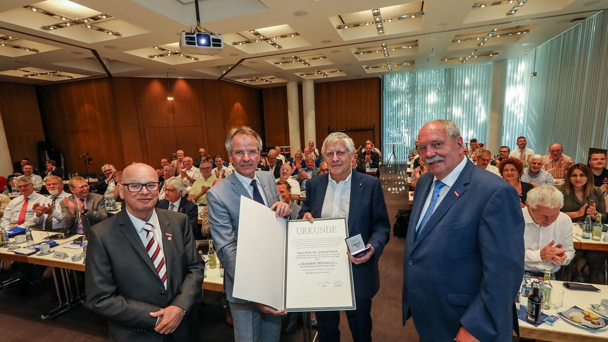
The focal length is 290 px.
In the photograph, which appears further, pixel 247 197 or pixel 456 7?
pixel 456 7

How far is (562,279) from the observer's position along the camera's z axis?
350 centimetres

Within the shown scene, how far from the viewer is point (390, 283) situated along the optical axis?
4.16 m

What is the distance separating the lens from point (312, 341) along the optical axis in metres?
2.88

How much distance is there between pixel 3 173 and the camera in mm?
10359

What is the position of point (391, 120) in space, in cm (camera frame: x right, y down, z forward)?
(457, -267, 1503)

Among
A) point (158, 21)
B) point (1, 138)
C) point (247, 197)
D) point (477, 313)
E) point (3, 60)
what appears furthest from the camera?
point (1, 138)

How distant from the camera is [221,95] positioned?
13.1m

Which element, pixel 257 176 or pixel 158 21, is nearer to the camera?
pixel 257 176

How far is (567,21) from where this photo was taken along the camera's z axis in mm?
7133

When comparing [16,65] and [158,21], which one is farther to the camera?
[16,65]

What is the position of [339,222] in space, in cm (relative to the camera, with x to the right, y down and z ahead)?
(24, 35, 192)

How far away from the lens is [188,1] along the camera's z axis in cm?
567

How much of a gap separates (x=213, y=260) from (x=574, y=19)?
963cm

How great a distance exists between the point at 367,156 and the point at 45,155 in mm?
12706

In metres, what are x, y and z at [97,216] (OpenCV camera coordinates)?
(-2.85, 0.63, 3.95)

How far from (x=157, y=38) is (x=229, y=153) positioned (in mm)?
6316

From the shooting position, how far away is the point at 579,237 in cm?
338

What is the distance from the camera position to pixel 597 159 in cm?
486

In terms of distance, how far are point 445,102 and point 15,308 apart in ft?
51.9

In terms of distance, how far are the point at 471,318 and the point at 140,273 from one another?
192 centimetres

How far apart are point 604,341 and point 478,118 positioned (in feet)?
46.1

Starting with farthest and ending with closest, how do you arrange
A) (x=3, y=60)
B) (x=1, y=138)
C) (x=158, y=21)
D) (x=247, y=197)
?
(x=1, y=138) → (x=3, y=60) → (x=158, y=21) → (x=247, y=197)
